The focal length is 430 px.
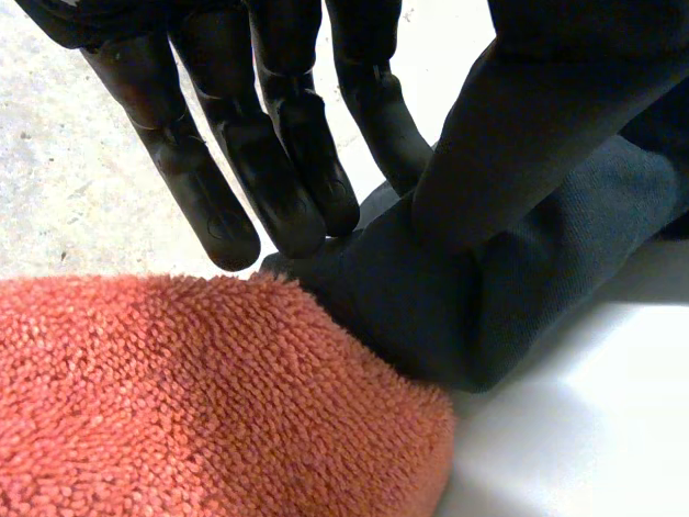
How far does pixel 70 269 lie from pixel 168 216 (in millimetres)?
114

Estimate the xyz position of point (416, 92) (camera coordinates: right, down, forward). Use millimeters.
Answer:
(118, -271, 705)

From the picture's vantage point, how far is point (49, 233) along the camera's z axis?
437mm

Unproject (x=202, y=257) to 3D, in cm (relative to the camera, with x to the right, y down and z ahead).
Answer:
(-17.3, -0.1, 52.6)

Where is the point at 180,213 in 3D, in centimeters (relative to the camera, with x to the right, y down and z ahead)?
(-19.4, -5.3, 51.0)

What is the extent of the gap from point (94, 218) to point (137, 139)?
3.94 inches

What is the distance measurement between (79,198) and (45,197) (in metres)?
0.030

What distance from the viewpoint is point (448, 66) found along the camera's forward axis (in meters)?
0.756

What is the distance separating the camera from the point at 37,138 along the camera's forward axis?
0.432m

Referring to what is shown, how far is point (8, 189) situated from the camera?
0.418 meters

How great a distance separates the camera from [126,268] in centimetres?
47.8

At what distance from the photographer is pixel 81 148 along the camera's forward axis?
1.487 ft

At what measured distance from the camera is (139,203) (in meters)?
0.485

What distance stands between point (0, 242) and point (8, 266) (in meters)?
0.024

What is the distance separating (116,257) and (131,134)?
13.8cm

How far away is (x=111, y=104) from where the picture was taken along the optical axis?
0.469m

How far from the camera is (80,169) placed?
452mm

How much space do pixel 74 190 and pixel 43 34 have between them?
0.513ft
